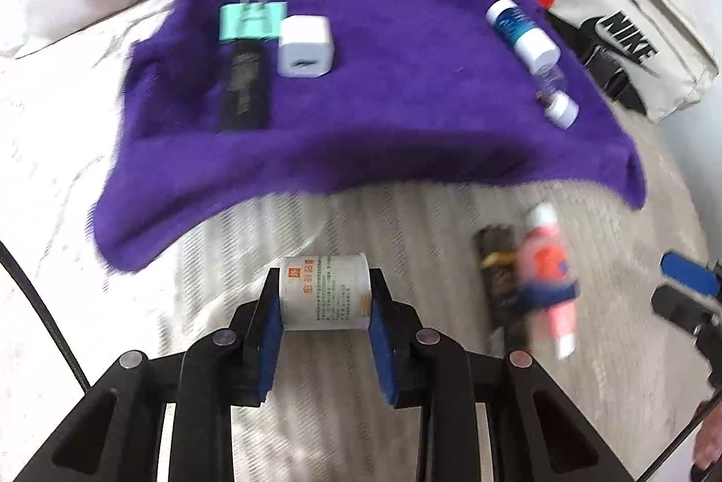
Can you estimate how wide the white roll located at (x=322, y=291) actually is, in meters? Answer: 0.031 m.
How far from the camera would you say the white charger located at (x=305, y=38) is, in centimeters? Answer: 15.7 cm.
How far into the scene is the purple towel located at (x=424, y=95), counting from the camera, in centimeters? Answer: 18.2 cm.
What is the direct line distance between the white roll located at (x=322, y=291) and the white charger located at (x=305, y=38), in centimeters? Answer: 13.2 cm.
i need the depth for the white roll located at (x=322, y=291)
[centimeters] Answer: 10.3 cm.
